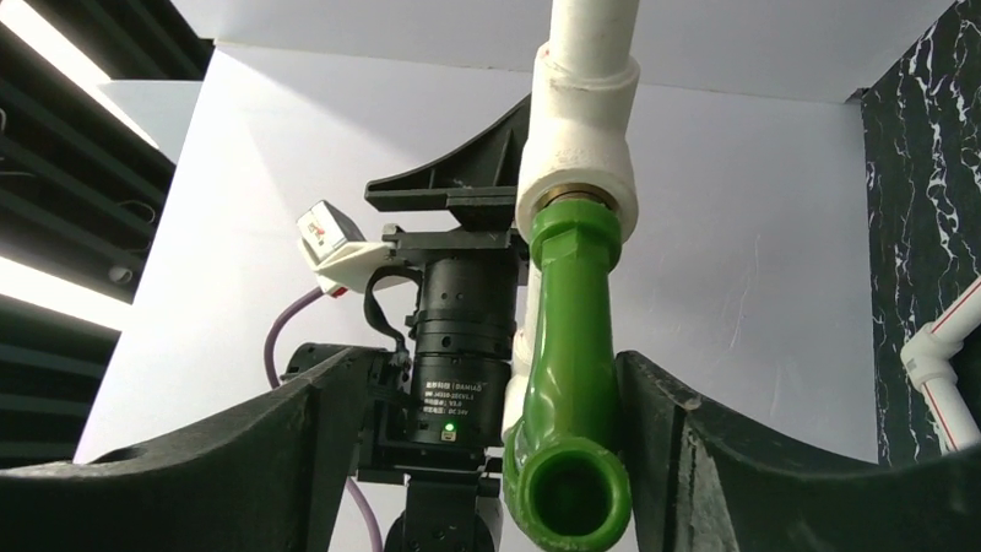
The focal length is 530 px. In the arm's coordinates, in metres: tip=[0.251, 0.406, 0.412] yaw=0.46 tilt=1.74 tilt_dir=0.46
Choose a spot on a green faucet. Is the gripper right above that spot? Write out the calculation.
Green faucet: at (567, 485)
Where the gripper would land: right of the image
Gap right in the image ≈ -0.040 m
Gap up in the image ≈ -0.023 m
Image right, in the arm's axes = (cos(yaw), sin(yaw)) = (cos(0.46), sin(0.46)) = (0.896, 0.444)
Image up, in the arm's axes = (-sin(yaw), cos(yaw)) = (-0.444, 0.896)
Move = gap right × image right + gap up × image up = -0.040 × (0.896, 0.444) + (-0.023) × (-0.444, 0.896) = (-0.026, -0.038) m
New position = tip + move = (0.251, 0.406) + (-0.026, -0.038) = (0.225, 0.368) m
Distance to move = √((-0.026)² + (-0.038)²) = 0.046 m
Lined up (within 0.02 m)? 0.046 ≥ 0.02, so no
